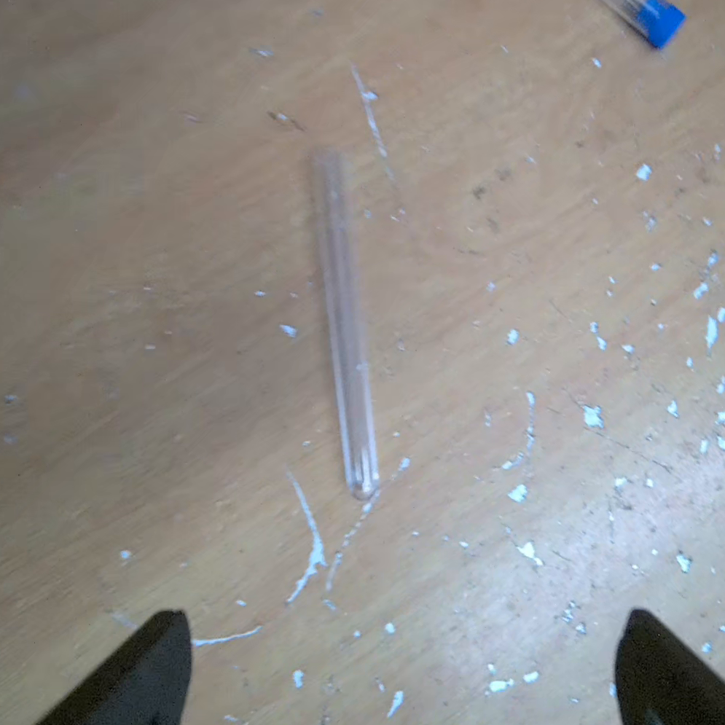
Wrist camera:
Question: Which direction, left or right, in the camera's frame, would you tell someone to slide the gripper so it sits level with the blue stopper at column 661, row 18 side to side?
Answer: right

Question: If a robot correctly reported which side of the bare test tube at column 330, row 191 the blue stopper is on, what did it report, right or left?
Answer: right

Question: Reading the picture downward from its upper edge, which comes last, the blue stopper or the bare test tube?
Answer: the bare test tube

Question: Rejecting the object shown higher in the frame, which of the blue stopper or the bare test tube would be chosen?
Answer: the bare test tube

